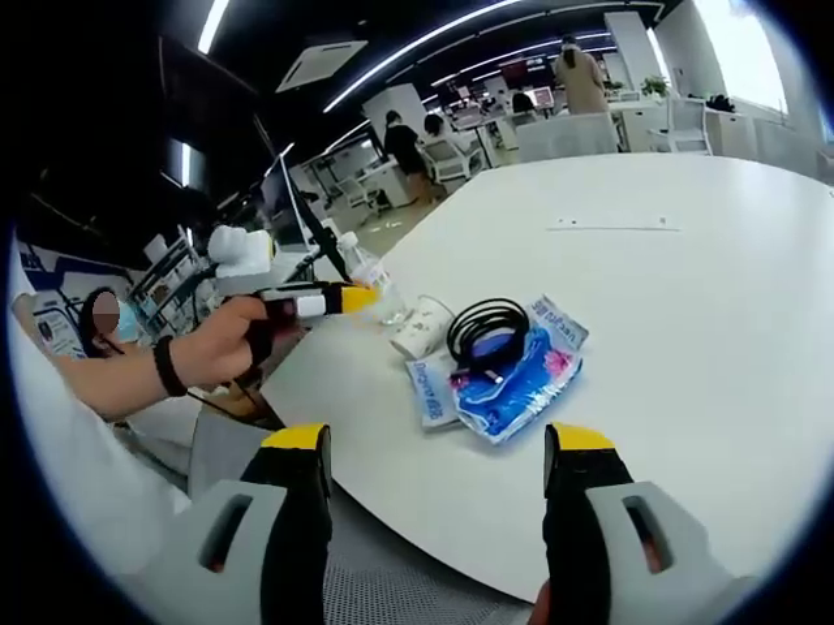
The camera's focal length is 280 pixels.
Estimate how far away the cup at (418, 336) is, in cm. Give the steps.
Physical span: about 8.8 cm
Endpoints: (405, 357), (441, 303)
Span in the image = sqrt((441 - 405)^2 + (357 - 303)^2) = 65 px
Depth = focal length * physical span / span in the image = 280 * 8.8 / 65 = 37.9 cm
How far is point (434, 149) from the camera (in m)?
2.73
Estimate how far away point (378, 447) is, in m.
0.30
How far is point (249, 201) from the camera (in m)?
4.19
